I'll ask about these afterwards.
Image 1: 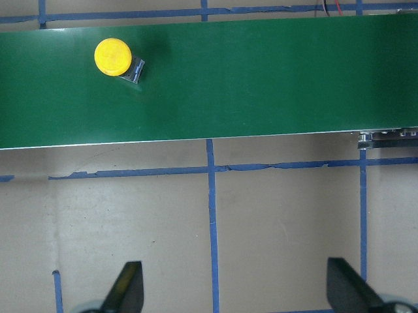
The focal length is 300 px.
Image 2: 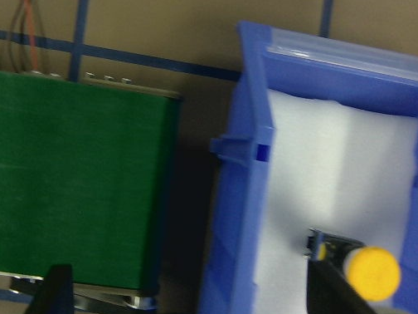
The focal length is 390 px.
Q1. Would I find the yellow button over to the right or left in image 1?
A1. left

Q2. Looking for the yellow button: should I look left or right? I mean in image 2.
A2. right

